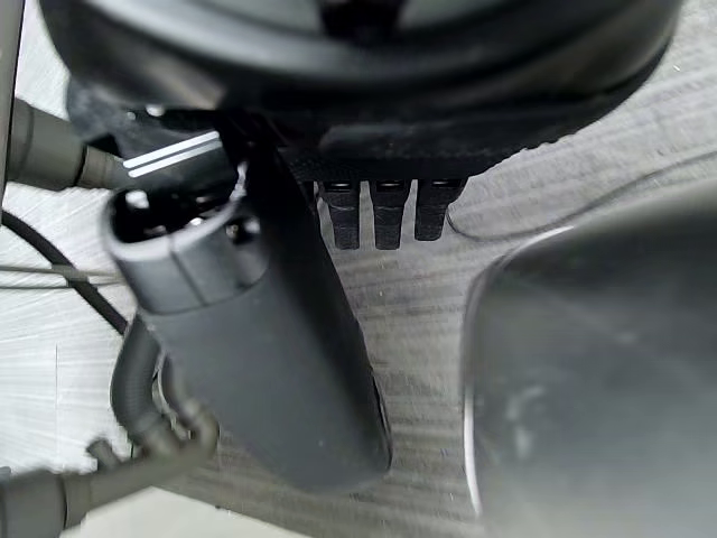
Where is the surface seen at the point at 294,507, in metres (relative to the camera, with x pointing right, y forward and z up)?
(-0.152, 0.750, -0.518)

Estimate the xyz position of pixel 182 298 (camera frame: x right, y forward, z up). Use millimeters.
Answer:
(-26, 48, -4)

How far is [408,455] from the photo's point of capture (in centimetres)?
63.6

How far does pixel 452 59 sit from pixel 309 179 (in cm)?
6.6

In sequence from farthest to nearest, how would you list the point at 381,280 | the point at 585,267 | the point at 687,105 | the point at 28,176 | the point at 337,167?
the point at 381,280
the point at 687,105
the point at 28,176
the point at 585,267
the point at 337,167

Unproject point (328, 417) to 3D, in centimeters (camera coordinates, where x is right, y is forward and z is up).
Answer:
(-0.7, 6.7, -2.8)

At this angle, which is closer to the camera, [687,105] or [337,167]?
[337,167]

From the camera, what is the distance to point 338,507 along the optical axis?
69.7 cm

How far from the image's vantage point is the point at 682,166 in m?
0.46

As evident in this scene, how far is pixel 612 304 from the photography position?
115 mm

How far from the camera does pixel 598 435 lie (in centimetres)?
14.6

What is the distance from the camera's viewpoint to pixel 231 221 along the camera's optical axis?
0.04 metres

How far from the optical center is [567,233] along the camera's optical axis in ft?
0.47

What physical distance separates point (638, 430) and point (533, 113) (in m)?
0.16

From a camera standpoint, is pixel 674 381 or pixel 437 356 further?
pixel 437 356

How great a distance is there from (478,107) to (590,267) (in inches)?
4.17

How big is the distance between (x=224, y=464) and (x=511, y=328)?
959 millimetres

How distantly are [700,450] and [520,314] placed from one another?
0.306 ft

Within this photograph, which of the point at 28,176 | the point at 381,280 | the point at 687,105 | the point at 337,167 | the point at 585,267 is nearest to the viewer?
the point at 337,167

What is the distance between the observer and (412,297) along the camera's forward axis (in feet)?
2.16

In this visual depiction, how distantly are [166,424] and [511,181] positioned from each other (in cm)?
63.3

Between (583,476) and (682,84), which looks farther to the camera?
(682,84)

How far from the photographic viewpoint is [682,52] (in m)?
0.47
